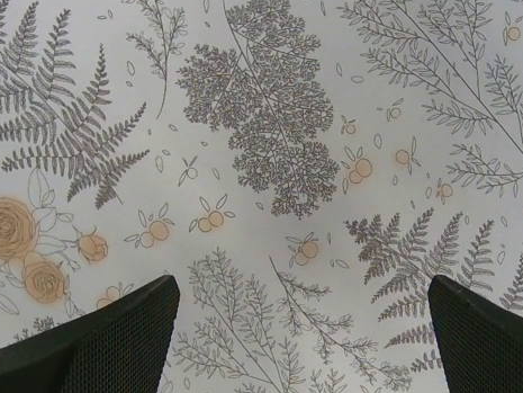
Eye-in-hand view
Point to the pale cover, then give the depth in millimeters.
x=283, y=122, 266 mm

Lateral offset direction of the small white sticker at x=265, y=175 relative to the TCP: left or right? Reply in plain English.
I don't see any small white sticker in this image.

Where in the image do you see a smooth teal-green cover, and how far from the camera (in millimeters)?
I can't tell, because I don't see any smooth teal-green cover.

